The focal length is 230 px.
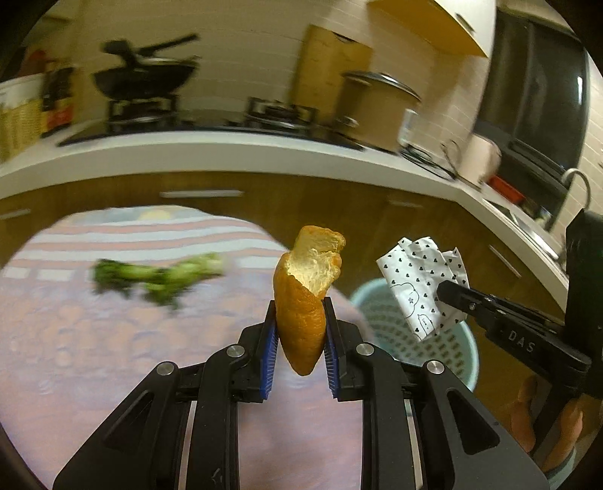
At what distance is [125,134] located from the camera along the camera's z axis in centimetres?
30.1

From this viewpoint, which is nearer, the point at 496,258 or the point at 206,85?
the point at 496,258

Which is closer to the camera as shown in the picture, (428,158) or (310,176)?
(310,176)

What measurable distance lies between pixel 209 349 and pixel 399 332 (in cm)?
42.8

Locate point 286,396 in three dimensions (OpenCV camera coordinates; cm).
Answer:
(-1.2, 12.4, 16.8)

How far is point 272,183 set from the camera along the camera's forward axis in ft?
1.359

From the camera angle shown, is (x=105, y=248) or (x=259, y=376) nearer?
(x=259, y=376)

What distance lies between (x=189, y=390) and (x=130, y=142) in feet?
1.247

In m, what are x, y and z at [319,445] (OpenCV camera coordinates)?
(0.015, 0.157, 0.136)

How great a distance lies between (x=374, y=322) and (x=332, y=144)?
0.406 meters

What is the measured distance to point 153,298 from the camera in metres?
0.204

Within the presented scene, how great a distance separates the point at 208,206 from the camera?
39.5cm

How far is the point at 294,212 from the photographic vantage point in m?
0.478

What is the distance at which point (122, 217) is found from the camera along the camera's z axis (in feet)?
0.907

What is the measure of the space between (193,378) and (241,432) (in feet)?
0.393

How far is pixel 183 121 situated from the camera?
377 mm

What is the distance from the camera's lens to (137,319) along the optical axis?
0.180 m
